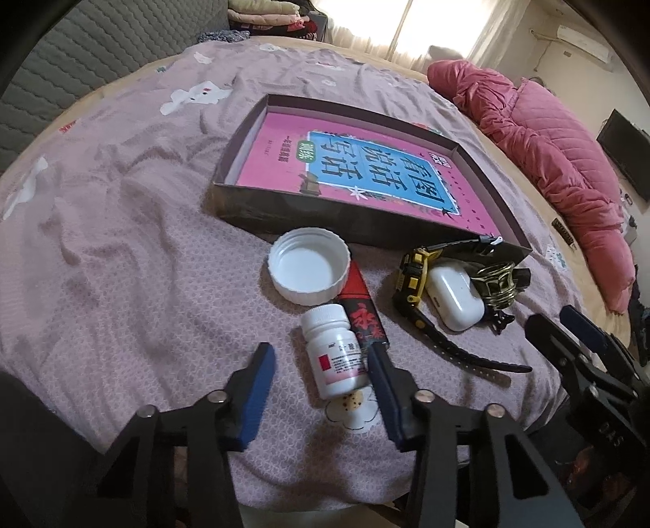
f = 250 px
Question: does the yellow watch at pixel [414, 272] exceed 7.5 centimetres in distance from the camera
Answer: yes

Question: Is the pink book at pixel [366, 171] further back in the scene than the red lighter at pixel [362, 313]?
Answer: yes

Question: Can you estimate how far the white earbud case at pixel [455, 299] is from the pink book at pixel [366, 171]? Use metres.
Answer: 0.151 metres

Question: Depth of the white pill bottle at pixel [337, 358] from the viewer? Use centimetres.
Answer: 11.5 centimetres

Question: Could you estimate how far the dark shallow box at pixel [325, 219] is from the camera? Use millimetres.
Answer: 163 millimetres

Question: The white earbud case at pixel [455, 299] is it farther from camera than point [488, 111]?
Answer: no

